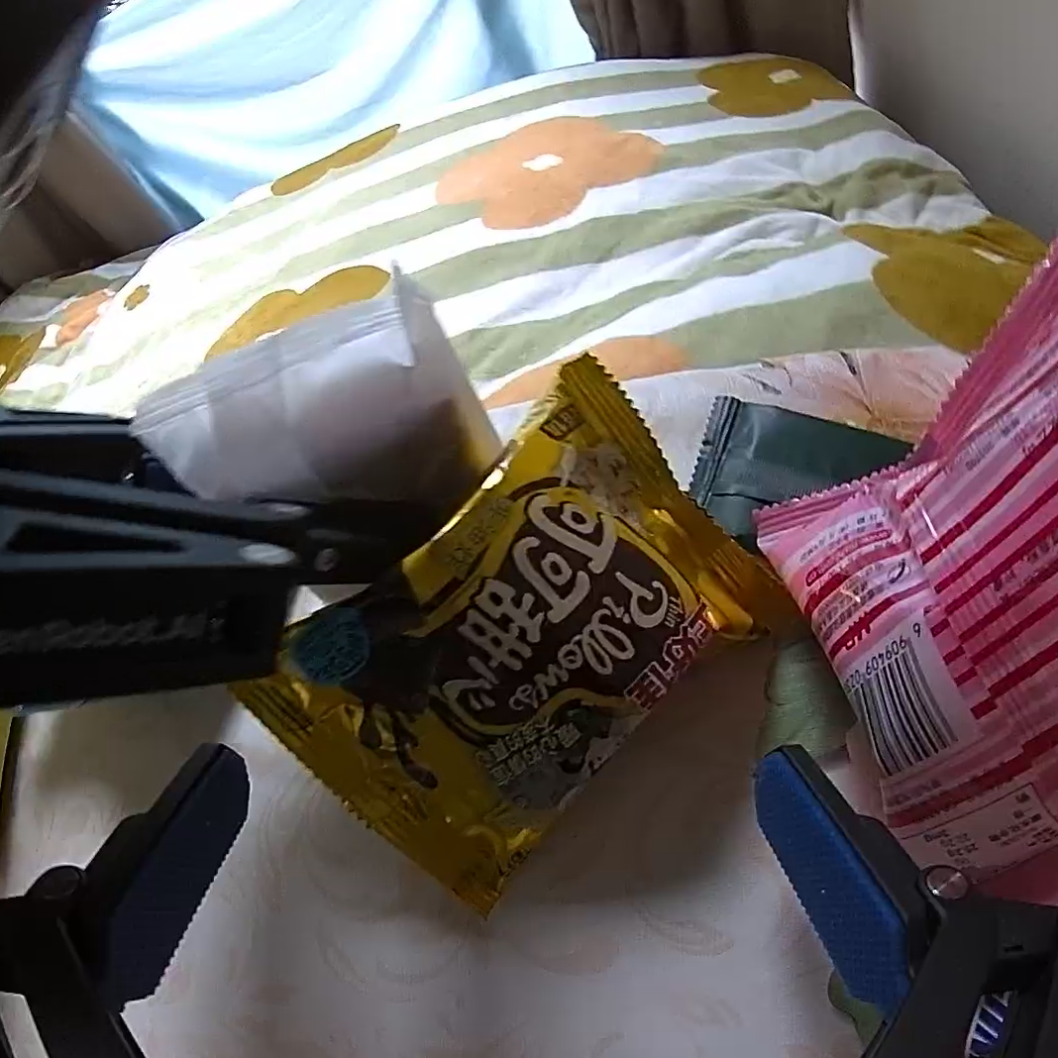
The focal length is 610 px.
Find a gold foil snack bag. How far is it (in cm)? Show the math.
Position in the image: (454, 700)
Edges: (429, 541), (620, 741)
Size in the image = sqrt((620 - 429)^2 + (741 - 541)^2) = 277 px
Actual size ≈ 5.4 cm
Distance = focal length * actual size / size in the image = 610 * 5.4 / 277 = 11.9 cm
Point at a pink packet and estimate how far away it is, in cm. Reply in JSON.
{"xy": [921, 580], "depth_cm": 8.1}
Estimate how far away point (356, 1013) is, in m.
0.127
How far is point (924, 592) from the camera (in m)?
0.080
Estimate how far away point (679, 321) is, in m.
0.379
